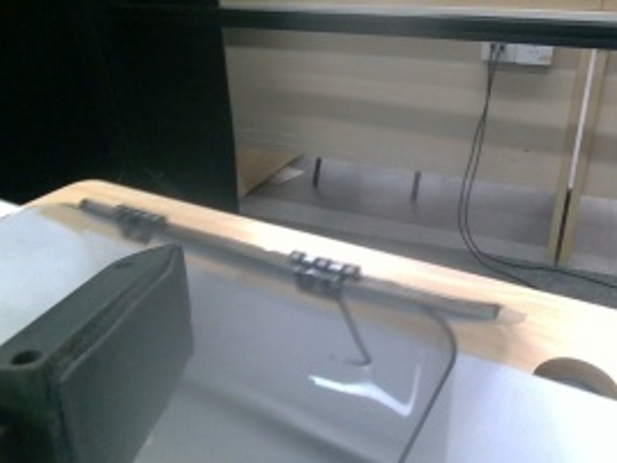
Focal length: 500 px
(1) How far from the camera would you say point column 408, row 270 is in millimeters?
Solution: Point column 408, row 270 sits about 389 mm away.
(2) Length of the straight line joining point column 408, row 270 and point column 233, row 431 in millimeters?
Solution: It comes to 190 mm.
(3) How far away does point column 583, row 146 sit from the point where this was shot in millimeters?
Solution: Maybe 1195 mm.
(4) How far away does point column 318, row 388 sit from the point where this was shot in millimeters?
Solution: Roughly 272 mm from the viewpoint.
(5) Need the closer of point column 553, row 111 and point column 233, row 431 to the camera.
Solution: The closer one is point column 233, row 431.
